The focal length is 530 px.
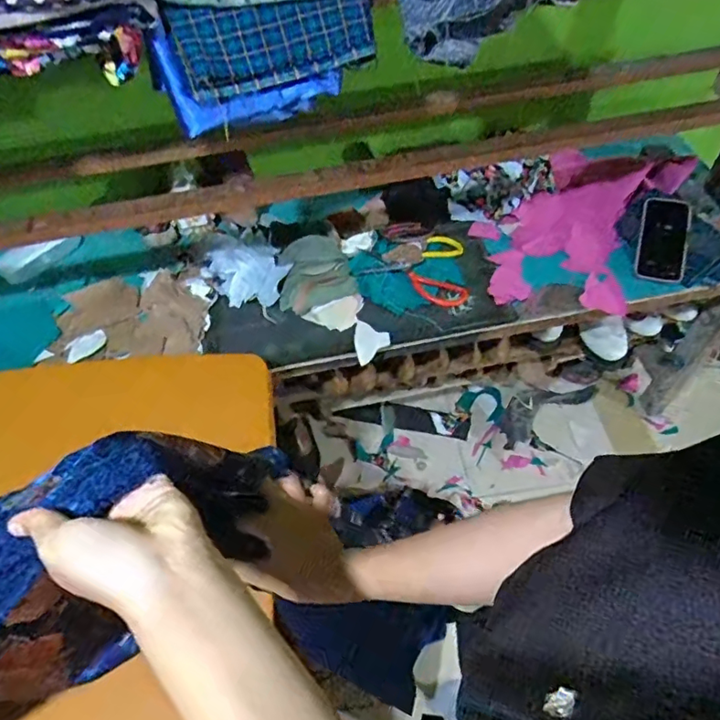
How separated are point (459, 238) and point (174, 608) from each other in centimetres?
89.0

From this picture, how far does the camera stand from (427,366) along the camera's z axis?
1.150 meters

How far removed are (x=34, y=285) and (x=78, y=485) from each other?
2.835 ft

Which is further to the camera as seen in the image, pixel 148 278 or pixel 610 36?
pixel 148 278

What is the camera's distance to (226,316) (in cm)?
96.5

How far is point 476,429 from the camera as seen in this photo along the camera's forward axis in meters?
1.503

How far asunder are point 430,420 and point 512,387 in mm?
249

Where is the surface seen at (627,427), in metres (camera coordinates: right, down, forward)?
(0.722, 0.181, 1.422)

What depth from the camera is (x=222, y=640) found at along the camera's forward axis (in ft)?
0.857

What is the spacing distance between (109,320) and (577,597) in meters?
0.929

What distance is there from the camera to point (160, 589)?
0.853 ft

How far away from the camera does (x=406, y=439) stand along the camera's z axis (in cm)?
150.3

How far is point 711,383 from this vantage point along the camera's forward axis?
1476 mm

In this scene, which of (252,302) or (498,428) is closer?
(252,302)

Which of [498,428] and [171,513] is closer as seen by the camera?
[171,513]

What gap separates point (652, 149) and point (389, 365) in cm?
64.3

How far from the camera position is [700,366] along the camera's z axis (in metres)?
1.536

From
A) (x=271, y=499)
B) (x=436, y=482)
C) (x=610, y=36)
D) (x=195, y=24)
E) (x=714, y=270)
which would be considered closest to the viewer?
(x=271, y=499)

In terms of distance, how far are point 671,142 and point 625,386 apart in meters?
0.778

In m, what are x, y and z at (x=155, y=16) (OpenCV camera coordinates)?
(-0.199, -0.335, 0.522)

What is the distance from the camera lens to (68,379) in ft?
2.620

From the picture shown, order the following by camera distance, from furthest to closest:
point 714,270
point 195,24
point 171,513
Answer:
point 714,270, point 195,24, point 171,513

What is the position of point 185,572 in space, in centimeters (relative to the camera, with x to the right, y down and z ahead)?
(-8.7, 10.7, 26.9)
